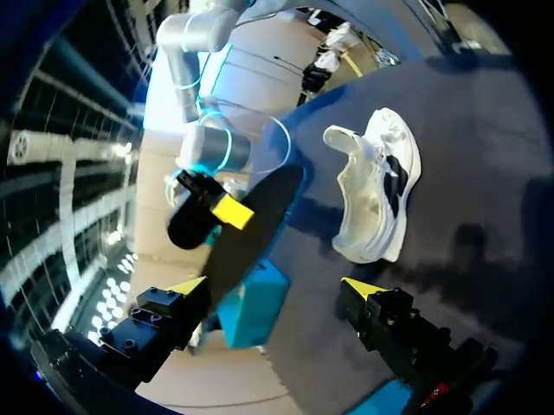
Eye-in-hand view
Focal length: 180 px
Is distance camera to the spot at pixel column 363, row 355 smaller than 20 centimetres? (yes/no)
No

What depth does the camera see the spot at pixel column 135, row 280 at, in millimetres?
Depth: 1916 millimetres.

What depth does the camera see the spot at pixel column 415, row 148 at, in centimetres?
The depth is 23.5 centimetres.

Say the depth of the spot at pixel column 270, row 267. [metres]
0.600 metres, roughly.

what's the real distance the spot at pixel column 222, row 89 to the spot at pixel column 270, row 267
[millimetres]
Estimated: 2126 millimetres.

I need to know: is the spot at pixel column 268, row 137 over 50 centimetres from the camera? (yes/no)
Yes

